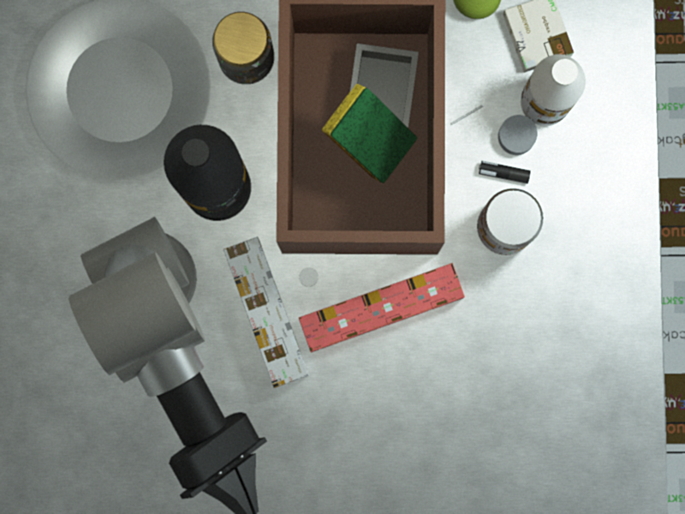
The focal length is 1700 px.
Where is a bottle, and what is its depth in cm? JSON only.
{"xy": [207, 172], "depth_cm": 191.4}
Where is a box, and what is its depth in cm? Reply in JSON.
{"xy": [381, 307], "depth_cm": 213.8}
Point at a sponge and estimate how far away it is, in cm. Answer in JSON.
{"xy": [370, 133], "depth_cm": 208.1}
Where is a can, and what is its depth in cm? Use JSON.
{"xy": [509, 221], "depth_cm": 207.5}
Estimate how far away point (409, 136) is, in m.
2.119
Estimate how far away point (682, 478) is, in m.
2.944
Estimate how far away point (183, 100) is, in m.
2.191
